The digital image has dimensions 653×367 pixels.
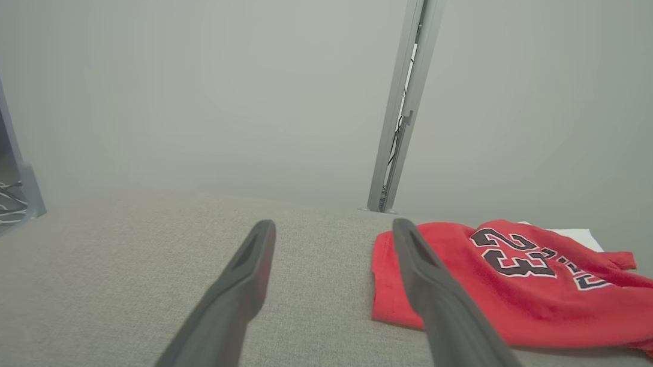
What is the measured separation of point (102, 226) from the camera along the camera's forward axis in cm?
36.7

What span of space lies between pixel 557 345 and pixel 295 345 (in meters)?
0.23

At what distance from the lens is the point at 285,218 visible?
1.380 ft

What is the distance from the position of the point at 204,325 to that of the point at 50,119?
0.97 m

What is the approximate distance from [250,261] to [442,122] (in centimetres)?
69.0

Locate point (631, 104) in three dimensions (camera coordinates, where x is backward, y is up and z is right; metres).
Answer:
(-0.633, 0.184, 0.704)

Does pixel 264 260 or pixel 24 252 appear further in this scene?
pixel 24 252

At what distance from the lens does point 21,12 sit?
64.0 cm

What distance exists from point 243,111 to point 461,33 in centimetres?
50.8

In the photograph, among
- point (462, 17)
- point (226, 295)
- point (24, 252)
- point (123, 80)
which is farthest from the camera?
point (123, 80)

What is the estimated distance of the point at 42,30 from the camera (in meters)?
0.65

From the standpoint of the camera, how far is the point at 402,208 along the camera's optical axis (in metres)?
0.78

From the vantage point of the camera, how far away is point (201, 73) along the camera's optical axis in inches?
26.54

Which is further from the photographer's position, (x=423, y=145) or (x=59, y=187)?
(x=59, y=187)

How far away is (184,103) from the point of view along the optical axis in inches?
27.76

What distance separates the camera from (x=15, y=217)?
3.305ft

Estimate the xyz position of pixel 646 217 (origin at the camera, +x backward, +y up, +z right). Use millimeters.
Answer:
(-734, -90, 862)

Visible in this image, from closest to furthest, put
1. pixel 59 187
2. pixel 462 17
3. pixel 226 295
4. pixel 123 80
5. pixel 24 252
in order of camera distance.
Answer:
pixel 226 295 < pixel 24 252 < pixel 462 17 < pixel 123 80 < pixel 59 187

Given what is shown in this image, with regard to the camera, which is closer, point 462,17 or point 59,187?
point 462,17

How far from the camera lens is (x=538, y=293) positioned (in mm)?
280

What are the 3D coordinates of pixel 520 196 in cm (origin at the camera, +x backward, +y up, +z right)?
(-74.1, -3.4, 49.8)

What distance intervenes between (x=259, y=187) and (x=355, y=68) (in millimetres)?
375

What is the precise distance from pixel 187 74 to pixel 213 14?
0.14 metres
